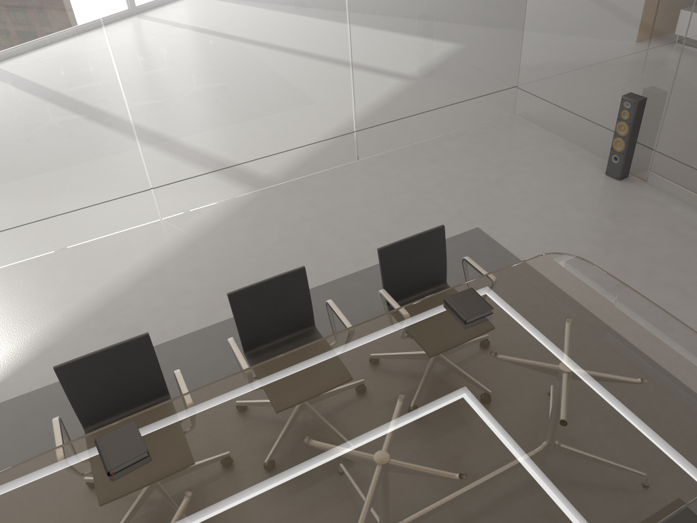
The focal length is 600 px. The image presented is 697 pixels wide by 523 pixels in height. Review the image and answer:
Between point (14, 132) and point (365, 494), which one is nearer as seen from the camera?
point (365, 494)

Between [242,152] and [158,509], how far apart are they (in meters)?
3.49

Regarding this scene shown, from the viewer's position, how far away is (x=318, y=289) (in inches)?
166

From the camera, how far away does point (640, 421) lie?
2.31 m

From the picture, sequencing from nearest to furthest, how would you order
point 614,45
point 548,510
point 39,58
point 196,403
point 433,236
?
point 548,510, point 196,403, point 433,236, point 39,58, point 614,45

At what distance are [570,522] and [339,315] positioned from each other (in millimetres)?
1414

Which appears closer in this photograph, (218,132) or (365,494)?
(365,494)

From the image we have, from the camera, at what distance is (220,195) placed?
524 cm

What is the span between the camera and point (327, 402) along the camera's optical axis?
249 cm

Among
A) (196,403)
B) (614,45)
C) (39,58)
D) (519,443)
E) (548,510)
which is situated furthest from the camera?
(614,45)

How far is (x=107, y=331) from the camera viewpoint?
13.2 ft

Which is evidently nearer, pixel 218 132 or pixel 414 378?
pixel 414 378

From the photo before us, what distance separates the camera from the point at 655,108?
188 inches

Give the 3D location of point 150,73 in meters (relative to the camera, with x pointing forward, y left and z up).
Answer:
(4.45, 1.46, 1.39)

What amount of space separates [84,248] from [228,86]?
173cm

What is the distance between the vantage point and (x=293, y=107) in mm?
5125

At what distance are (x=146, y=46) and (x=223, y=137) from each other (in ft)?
3.04

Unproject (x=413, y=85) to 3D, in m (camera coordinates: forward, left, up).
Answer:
(5.57, -0.60, 1.62)

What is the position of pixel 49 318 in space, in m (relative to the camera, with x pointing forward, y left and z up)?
(4.16, 2.06, -0.39)

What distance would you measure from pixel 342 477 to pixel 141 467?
767 millimetres

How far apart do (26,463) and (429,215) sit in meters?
3.38

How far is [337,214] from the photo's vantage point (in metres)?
4.98

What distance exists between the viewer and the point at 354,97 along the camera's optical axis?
535 centimetres
